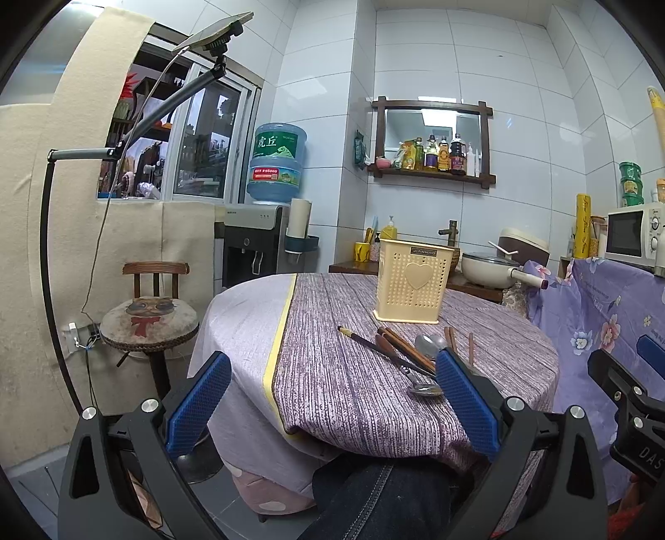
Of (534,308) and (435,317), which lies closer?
(435,317)

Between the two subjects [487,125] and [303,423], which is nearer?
[303,423]

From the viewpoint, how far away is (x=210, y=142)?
103.8cm

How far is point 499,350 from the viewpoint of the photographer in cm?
36.0

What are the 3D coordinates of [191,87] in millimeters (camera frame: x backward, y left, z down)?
(-280, 232, -314)

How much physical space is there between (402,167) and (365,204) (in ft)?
1.10

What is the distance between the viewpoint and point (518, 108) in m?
1.01

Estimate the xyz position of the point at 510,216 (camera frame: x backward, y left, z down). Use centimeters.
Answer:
(-119.0, -103.0, -36.3)

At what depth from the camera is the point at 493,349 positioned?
1.207 feet

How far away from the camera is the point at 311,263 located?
1.30m

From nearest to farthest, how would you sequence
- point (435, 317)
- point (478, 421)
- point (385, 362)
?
point (478, 421)
point (385, 362)
point (435, 317)

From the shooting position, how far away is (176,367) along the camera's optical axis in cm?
85.7

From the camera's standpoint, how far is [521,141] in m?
1.06

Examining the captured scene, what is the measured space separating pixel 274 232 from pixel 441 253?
0.75 meters

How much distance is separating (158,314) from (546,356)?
94.0cm

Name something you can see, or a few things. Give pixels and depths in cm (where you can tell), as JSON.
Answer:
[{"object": "spoon", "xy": [423, 389], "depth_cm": 25.0}, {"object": "stool", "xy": [150, 320], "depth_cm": 56.9}, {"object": "water dispenser", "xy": [253, 245]}, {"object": "chopsticks", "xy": [405, 347], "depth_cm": 35.7}, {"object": "holder", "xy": [412, 283], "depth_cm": 46.8}]

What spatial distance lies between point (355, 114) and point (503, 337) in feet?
4.27

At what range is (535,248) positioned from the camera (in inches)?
37.67
